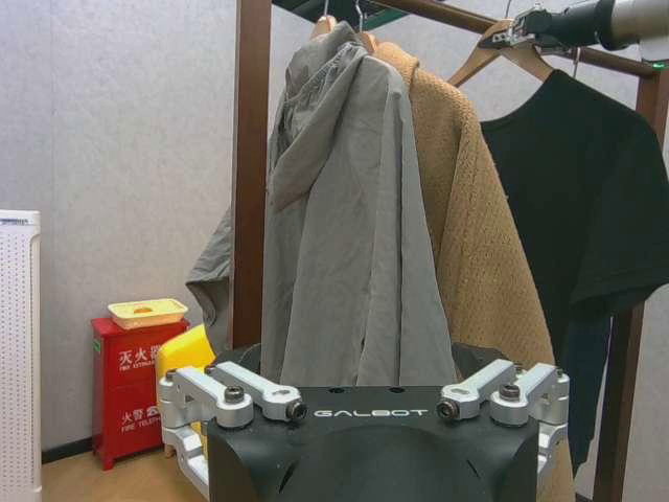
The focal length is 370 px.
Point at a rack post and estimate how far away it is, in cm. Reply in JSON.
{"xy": [249, 60], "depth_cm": 50.2}
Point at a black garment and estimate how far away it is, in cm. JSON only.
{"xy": [577, 157], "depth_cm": 45.4}
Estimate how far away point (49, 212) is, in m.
1.333
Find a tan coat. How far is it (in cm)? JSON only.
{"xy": [456, 151], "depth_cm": 40.4}
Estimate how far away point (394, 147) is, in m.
0.356
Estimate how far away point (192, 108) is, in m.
1.672
